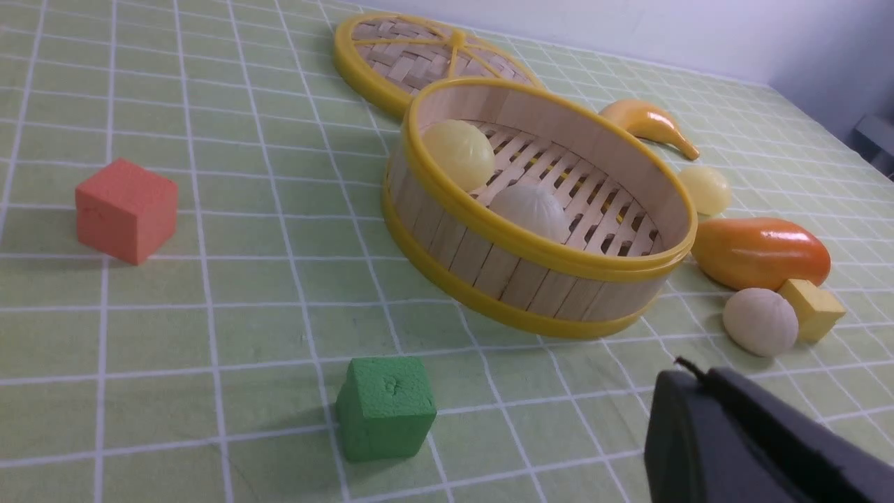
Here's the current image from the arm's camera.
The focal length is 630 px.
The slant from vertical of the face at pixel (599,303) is 1 degree.
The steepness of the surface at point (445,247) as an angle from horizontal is 89 degrees.
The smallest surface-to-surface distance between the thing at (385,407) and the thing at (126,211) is 12 cm.
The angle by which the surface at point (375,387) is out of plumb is 88 degrees.
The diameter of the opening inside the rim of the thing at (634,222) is 22 cm.
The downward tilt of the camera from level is 36 degrees.
